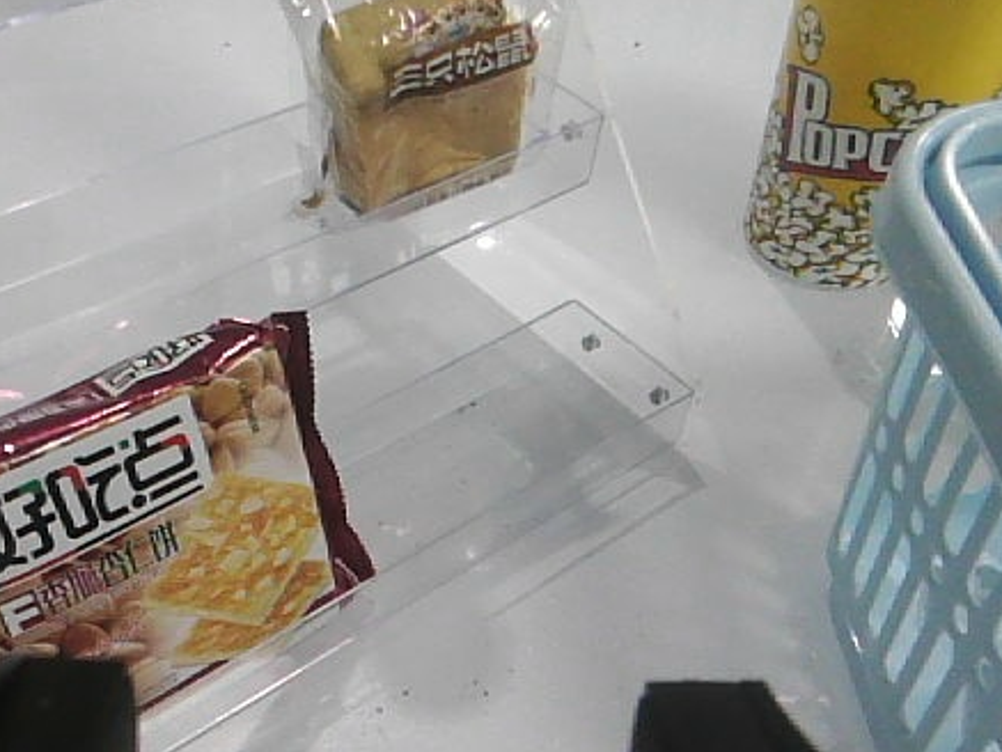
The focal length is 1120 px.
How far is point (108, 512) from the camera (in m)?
0.349
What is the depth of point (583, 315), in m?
0.574
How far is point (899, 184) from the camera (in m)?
0.330
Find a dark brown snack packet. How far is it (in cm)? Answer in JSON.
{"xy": [150, 519], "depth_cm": 35.8}
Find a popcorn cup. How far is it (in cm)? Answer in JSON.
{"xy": [879, 56], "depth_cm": 49.2}
